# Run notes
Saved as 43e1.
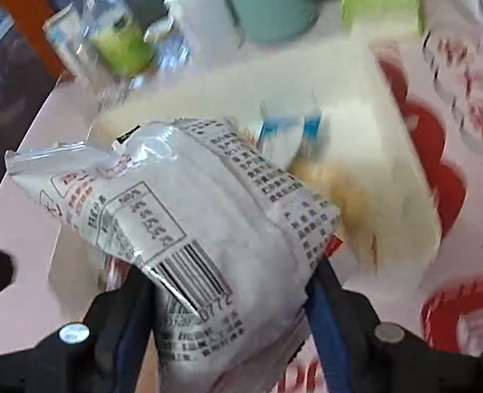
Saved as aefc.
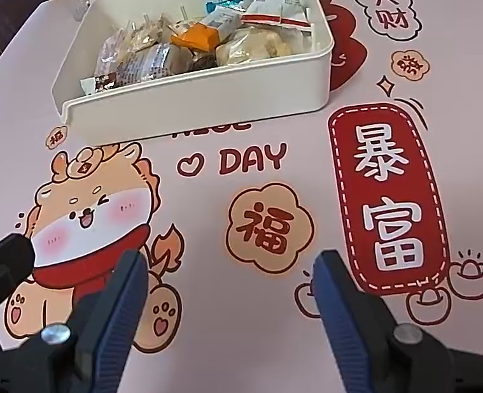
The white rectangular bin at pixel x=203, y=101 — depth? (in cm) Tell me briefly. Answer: Close to 39 centimetres.
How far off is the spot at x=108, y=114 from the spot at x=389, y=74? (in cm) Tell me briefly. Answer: Straight line: 33 centimetres.
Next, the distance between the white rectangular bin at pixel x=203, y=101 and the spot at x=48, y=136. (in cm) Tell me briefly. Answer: I get 25 centimetres.
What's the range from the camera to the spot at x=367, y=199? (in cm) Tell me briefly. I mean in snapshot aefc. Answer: Somewhere near 35 centimetres.
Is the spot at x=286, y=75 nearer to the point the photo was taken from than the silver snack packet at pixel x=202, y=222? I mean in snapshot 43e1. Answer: No
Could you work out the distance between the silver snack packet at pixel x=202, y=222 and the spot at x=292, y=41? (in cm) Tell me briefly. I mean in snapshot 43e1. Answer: 49 centimetres
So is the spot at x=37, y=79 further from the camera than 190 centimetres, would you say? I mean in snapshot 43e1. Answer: No
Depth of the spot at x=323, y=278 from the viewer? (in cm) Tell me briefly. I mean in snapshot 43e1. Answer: 10 centimetres from the camera.
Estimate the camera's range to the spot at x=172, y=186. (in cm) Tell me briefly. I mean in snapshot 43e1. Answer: The spot at x=172, y=186 sits about 10 centimetres away.
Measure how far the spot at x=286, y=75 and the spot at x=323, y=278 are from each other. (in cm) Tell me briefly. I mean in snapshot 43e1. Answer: About 33 centimetres apart.
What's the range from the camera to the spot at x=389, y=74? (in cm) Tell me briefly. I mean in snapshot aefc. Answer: 42 centimetres, roughly.
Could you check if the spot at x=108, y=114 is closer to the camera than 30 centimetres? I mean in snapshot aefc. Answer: No
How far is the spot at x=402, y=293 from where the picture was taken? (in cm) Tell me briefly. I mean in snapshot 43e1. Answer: 27 centimetres from the camera.
